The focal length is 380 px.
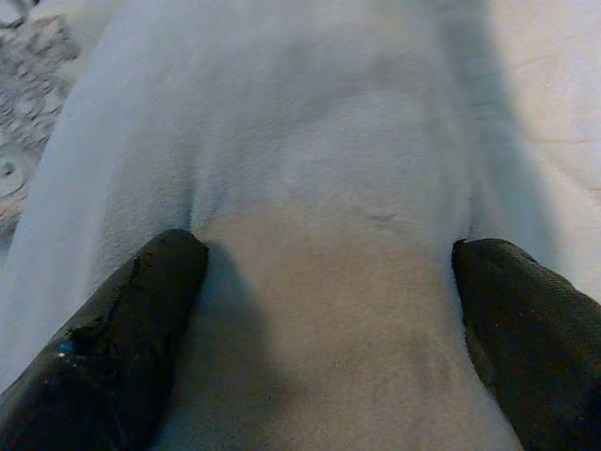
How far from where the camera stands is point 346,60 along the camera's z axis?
0.363 feet

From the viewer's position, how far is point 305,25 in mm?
115

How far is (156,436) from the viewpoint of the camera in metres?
0.07

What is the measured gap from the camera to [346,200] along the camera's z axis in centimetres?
9.5

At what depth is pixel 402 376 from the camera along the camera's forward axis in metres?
0.08

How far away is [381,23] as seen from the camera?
11.6 cm

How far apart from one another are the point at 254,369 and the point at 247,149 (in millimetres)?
58

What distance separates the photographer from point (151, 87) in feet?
0.40

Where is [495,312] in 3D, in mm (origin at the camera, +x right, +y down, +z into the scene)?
(41, 19, 79)

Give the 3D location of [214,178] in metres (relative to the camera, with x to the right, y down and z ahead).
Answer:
(-0.024, -0.012, 0.106)

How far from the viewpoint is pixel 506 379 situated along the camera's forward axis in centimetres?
7.5

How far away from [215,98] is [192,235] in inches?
1.69

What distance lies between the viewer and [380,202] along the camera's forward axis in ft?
0.31

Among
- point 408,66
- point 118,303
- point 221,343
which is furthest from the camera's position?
point 408,66

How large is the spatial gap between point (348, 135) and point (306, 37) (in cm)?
3.6

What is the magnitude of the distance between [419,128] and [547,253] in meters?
0.08

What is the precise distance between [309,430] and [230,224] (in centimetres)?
5.4

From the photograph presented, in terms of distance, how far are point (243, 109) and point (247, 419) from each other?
0.08m

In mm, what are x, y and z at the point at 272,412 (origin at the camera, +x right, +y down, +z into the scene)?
(-5, 39, 77)

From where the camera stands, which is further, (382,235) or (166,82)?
(166,82)

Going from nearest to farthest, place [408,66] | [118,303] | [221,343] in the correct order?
1. [118,303]
2. [221,343]
3. [408,66]
